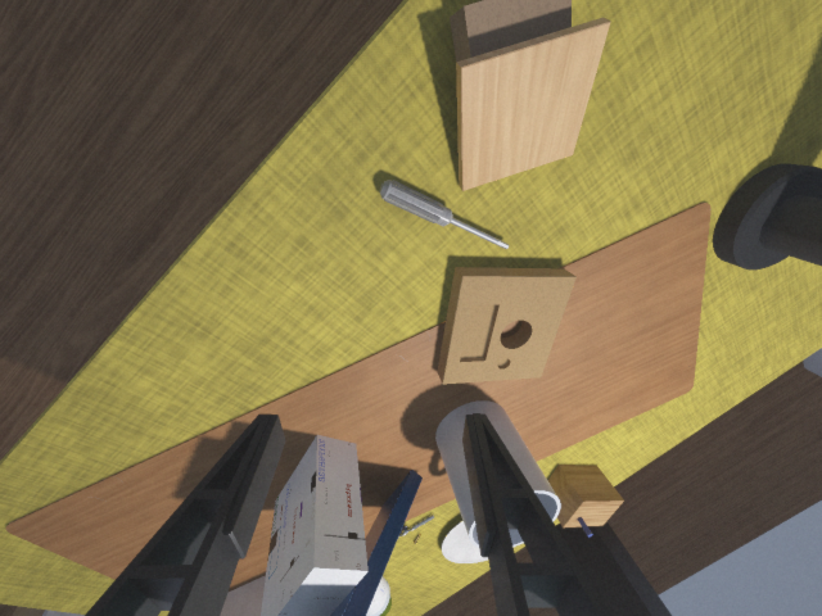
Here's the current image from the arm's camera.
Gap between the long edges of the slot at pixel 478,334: 0.024 metres
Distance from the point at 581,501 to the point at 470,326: 0.284 metres
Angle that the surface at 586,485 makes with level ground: 90 deg
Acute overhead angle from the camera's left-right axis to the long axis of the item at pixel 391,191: 27 deg
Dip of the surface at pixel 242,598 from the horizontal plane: 90 deg
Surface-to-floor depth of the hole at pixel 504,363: 0.004 metres
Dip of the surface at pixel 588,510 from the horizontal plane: 0 deg
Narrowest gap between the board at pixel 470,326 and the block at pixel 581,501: 0.188 metres
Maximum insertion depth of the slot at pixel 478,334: 0.005 metres
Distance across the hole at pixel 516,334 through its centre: 0.029 metres
